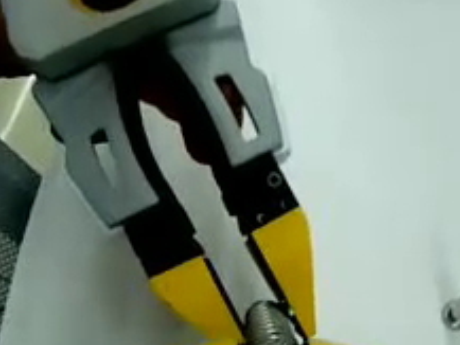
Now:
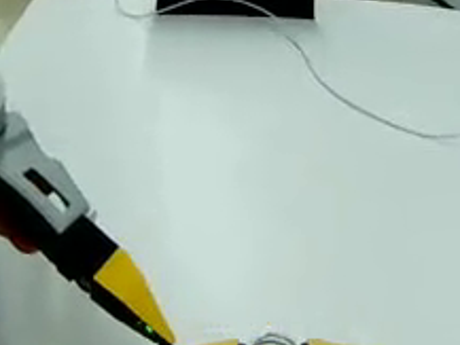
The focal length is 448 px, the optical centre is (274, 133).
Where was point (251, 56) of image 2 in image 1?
out of view
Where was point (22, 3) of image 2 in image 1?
out of view
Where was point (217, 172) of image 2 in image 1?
[395, 64]
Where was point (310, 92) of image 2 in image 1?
out of view
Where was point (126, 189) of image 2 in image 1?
[306, 74]
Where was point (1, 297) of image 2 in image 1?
[178, 177]
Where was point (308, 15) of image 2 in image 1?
out of view
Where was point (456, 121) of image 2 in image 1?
out of view
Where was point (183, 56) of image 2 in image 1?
out of view
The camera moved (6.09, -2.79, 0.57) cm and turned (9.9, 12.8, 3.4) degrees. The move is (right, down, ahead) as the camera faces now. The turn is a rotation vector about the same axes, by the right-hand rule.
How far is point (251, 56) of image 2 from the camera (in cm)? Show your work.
Match in image 1: out of view, so can't triangulate
Estimated depth: about 52.1 cm
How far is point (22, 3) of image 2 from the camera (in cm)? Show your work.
Match in image 1: out of view, so can't triangulate
Estimated depth: about 244.7 cm
